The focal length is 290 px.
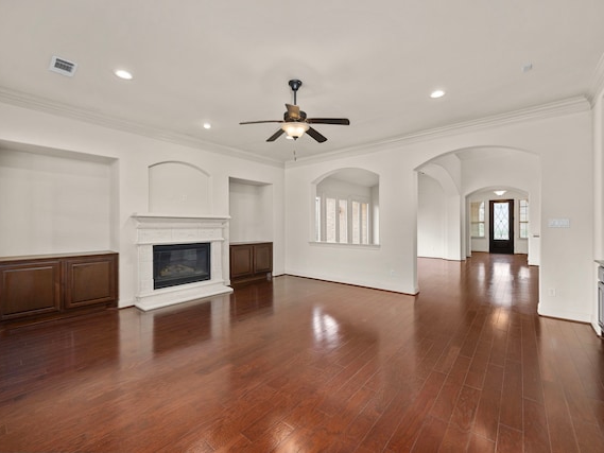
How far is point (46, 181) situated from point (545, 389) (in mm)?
6561

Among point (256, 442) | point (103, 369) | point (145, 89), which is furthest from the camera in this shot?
point (145, 89)

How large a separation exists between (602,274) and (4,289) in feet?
23.6

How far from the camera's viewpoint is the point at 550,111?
393cm

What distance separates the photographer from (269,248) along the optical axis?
7050mm

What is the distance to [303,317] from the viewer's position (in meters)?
4.13

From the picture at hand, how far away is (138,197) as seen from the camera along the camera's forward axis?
194 inches

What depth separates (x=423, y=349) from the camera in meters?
3.06

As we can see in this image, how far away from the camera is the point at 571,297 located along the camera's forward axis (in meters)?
3.85

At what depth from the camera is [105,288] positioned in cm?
451

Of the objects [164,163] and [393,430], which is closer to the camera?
[393,430]

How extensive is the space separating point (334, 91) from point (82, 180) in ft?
14.0

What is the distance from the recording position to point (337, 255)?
6557 millimetres

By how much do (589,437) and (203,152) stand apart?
6254 millimetres

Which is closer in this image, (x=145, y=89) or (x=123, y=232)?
(x=145, y=89)

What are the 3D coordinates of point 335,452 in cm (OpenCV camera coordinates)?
(20, 134, 170)

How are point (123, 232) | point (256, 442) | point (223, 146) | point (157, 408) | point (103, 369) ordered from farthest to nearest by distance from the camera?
point (223, 146), point (123, 232), point (103, 369), point (157, 408), point (256, 442)

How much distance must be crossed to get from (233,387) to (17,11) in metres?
3.50

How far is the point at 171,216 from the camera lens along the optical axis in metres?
5.08

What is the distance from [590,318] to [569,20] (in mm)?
3597

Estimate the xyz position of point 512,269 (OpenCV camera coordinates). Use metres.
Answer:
(5.93, 1.23, 7.96)

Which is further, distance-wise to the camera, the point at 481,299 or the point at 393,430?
the point at 481,299

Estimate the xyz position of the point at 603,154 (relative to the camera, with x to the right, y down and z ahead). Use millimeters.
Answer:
(3543, -848, 3298)
